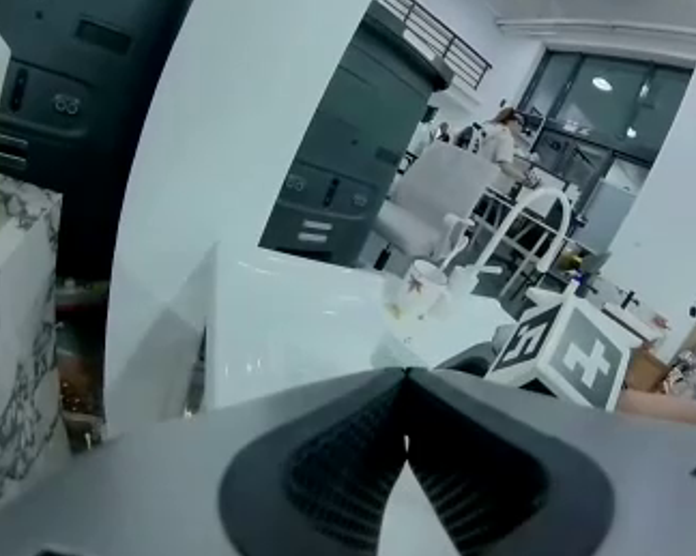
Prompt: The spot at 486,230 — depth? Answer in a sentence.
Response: In camera coordinates, the spot at 486,230 has a depth of 347.4 centimetres.

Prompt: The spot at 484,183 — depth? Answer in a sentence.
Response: In camera coordinates, the spot at 484,183 has a depth of 142.8 centimetres.

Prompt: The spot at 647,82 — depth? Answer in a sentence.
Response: In camera coordinates, the spot at 647,82 has a depth of 342.0 centimetres.

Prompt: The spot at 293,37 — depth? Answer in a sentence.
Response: In camera coordinates, the spot at 293,37 has a depth of 35.9 centimetres.

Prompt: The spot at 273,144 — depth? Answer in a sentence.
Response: In camera coordinates, the spot at 273,144 has a depth of 44.4 centimetres.

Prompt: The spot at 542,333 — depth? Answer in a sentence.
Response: In camera coordinates, the spot at 542,333 has a depth of 18.6 centimetres.

